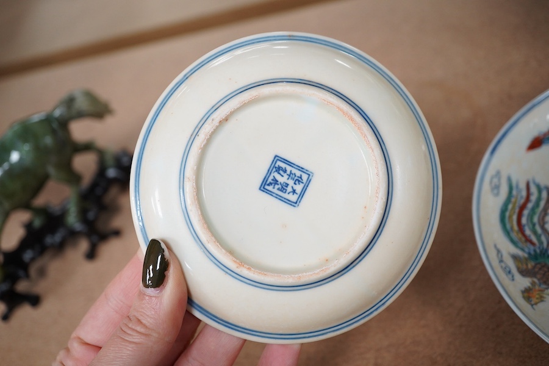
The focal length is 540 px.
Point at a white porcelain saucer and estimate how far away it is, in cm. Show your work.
Pixel: (289, 186)
Opposite edges: (204, 57), (372, 316)
Size in the image = sqrt((372 - 204)^2 + (316 - 57)^2) = 309 px
Physical size ≈ 13.3 cm
Depth = focal length * physical size / size in the image = 540 * 13.3 / 309 = 23.2 cm
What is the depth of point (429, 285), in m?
0.301
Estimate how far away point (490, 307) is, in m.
0.291
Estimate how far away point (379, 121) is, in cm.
23.0
